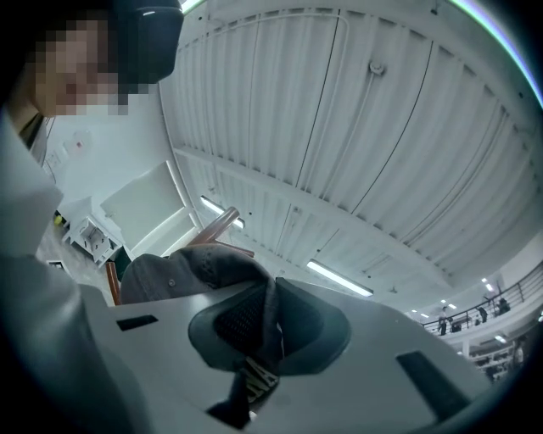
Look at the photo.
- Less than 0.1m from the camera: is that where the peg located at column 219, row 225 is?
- nope
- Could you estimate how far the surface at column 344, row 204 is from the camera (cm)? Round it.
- Along the camera's viewing axis, the surface at column 344, row 204 is 135cm out.
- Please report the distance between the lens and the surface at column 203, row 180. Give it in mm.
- Seen from the camera, the surface at column 203, row 180 lies at a depth of 2673mm.
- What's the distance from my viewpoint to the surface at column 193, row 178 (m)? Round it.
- The distance from the camera to the surface at column 193, row 178 is 2.84m.
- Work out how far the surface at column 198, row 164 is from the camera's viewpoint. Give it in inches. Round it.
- The distance from the camera to the surface at column 198, row 164 is 93in.
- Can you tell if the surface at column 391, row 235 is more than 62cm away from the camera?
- yep
